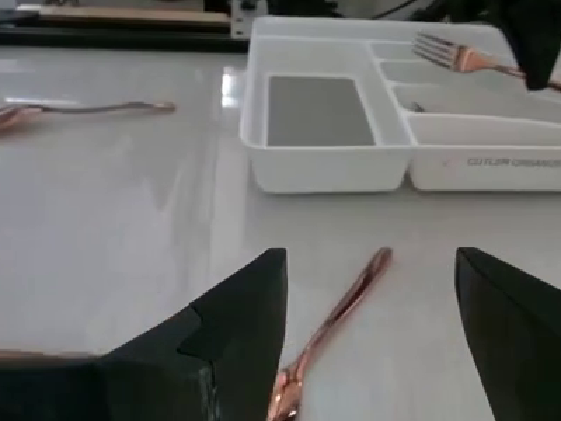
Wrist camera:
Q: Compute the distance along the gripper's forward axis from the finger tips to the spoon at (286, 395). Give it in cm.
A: About 7.1 cm
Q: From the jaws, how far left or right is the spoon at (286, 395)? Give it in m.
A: Left by 0.035 m
